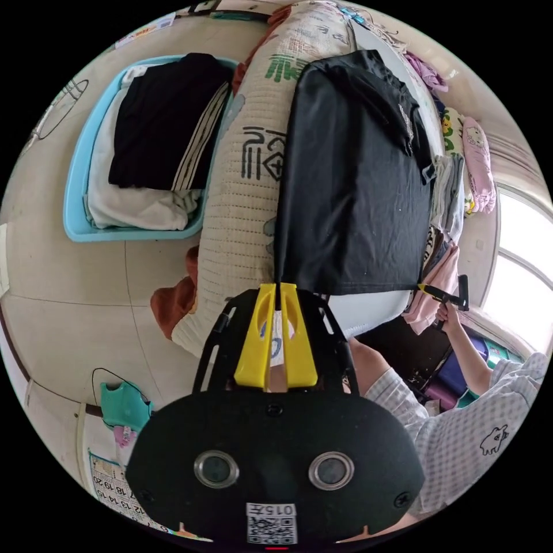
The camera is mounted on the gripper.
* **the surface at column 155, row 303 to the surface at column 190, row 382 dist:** 0.760 m
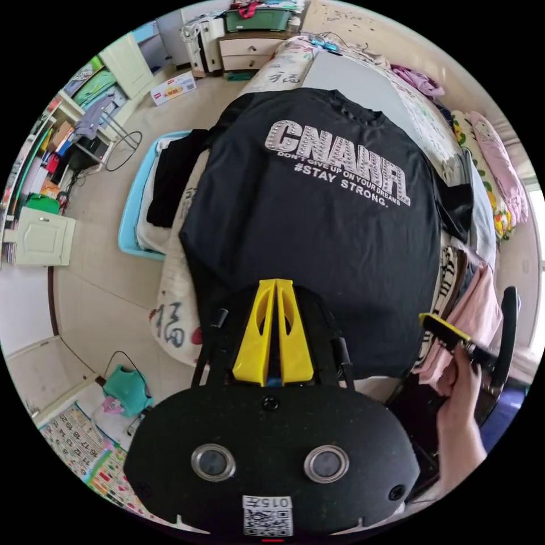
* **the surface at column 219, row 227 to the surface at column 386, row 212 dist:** 0.356 m
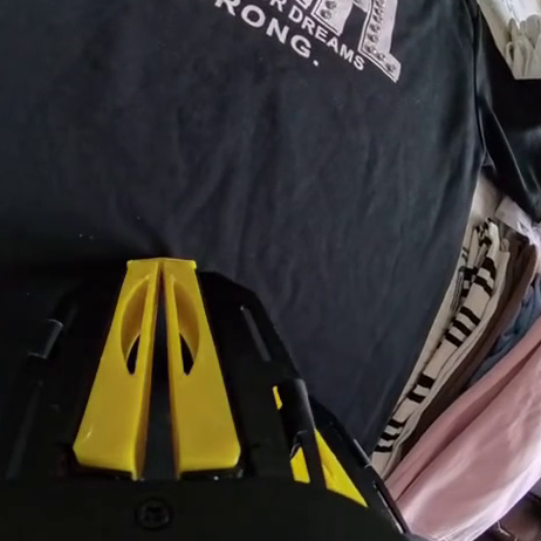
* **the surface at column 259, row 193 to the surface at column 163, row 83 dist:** 0.093 m
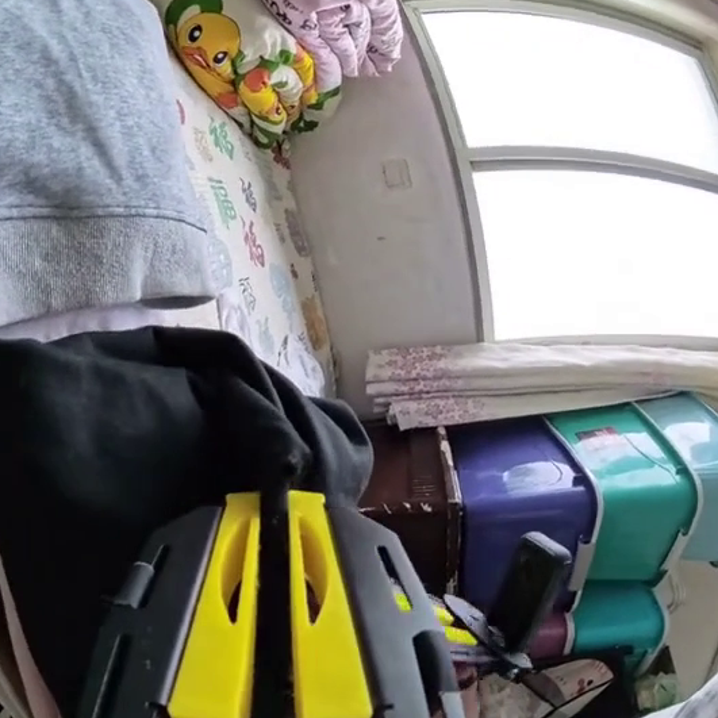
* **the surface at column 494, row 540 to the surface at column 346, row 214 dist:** 1.208 m
